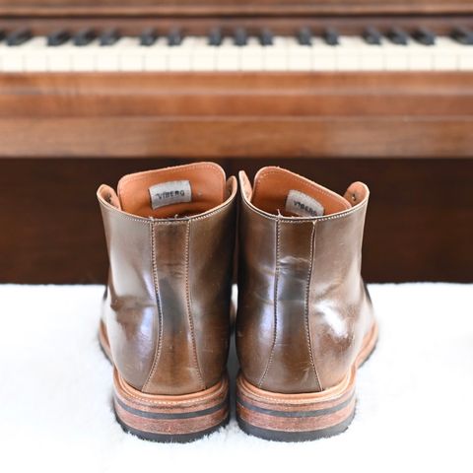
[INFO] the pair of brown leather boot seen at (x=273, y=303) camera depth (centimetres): 64
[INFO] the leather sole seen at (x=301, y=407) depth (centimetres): 66
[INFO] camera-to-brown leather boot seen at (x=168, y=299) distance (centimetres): 63
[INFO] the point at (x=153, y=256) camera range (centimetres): 62
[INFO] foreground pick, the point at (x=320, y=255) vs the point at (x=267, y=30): point at (x=320, y=255)
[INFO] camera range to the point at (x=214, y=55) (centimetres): 80
